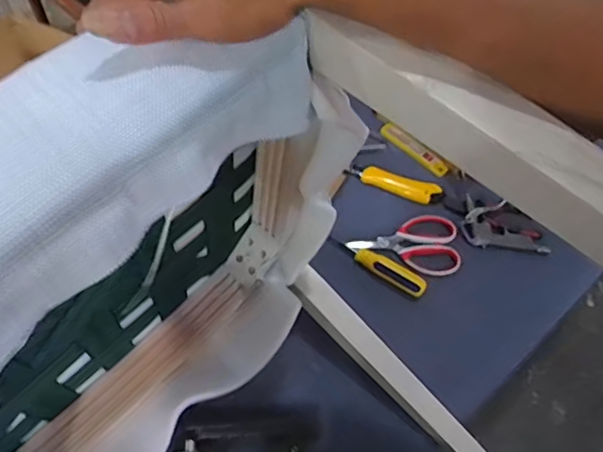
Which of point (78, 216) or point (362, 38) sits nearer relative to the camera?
point (78, 216)

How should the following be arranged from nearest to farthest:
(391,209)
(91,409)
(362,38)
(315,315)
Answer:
(362,38) → (91,409) → (315,315) → (391,209)

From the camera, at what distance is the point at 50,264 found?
0.912 ft

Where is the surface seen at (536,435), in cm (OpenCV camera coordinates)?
(66.9, 59.8, 153.6)

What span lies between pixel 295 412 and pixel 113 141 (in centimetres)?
54.9

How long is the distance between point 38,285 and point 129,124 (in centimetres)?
10.1

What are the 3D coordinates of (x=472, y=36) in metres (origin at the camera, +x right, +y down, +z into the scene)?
(0.098, -0.109, 0.307)

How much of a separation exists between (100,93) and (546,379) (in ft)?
5.087

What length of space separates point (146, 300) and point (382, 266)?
14.28 inches

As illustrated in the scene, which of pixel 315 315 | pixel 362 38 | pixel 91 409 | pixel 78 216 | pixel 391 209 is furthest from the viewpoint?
pixel 391 209

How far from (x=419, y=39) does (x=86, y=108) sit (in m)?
0.193

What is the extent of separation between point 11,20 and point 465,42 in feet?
4.857

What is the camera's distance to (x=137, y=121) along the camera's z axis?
0.935 feet

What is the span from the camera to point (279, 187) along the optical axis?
0.563 m

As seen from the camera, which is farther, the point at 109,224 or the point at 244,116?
the point at 244,116

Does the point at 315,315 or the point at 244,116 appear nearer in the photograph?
the point at 244,116

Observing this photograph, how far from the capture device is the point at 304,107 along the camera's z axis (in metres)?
0.360

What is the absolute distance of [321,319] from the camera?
71.8cm

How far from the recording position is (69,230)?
27.7 cm

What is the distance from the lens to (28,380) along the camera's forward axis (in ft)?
1.641

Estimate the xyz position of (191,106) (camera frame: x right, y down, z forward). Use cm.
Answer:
(-6.4, -6.9, 30.2)

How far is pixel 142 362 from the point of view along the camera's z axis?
26.21 inches

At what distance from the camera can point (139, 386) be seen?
25.96 inches
